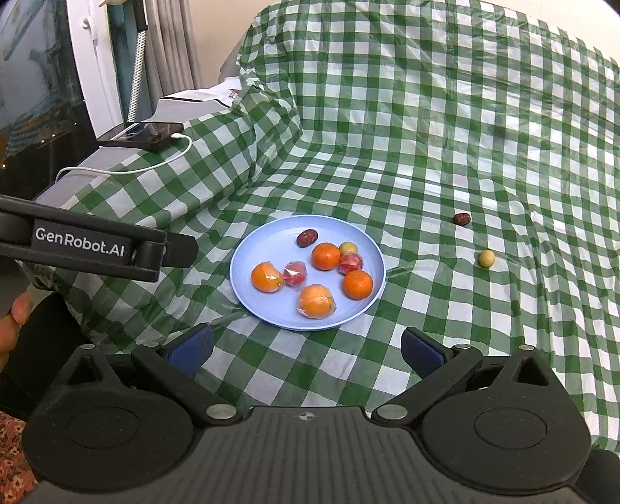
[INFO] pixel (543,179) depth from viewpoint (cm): 46.5
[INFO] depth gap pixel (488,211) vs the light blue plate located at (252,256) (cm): 7.1
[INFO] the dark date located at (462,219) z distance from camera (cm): 43.5
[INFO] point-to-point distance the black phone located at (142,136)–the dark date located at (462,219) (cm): 53.5
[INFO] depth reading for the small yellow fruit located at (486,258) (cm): 37.0
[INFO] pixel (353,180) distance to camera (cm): 54.4
